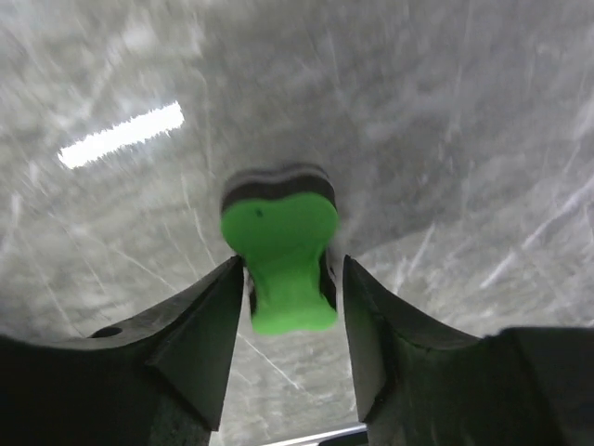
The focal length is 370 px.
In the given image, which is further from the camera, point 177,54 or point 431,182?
point 431,182

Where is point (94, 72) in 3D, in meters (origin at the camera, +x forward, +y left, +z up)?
(0.098, 0.057, 0.040)

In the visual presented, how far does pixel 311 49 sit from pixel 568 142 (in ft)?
0.32

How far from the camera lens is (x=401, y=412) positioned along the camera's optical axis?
0.07m

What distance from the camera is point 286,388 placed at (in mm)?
237

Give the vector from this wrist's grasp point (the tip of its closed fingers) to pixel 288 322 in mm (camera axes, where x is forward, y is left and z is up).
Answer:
(1, 1, -23)

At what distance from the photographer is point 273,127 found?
114 mm

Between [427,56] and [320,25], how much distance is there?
0.03 meters

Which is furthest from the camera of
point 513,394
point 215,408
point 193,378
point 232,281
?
point 232,281

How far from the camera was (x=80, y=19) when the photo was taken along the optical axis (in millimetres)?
90

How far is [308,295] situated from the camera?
14.0 centimetres

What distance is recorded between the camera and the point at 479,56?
10.4 centimetres

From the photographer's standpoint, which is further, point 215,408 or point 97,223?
point 97,223

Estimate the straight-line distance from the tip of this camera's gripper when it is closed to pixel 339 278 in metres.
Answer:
0.03

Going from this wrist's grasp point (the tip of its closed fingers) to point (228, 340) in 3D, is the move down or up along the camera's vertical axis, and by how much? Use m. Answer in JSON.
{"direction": "down", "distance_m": 0.022}

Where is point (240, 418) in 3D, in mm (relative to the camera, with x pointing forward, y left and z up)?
(262, 46, -143)

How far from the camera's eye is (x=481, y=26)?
0.10 m

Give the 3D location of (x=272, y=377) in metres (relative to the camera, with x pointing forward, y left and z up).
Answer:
(0.224, 0.020, -0.096)

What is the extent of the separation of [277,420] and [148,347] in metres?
0.24

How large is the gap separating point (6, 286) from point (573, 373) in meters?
0.19

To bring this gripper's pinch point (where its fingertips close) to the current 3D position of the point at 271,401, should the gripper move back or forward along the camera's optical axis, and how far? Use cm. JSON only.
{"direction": "forward", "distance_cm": 9.9}

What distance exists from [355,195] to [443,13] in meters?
0.06

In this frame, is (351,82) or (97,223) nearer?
(351,82)

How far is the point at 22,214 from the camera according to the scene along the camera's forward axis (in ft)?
0.42

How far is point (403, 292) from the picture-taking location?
0.579 feet

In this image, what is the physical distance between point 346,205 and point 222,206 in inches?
1.80

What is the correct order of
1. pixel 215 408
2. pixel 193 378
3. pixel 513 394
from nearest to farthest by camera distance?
pixel 513 394 → pixel 193 378 → pixel 215 408
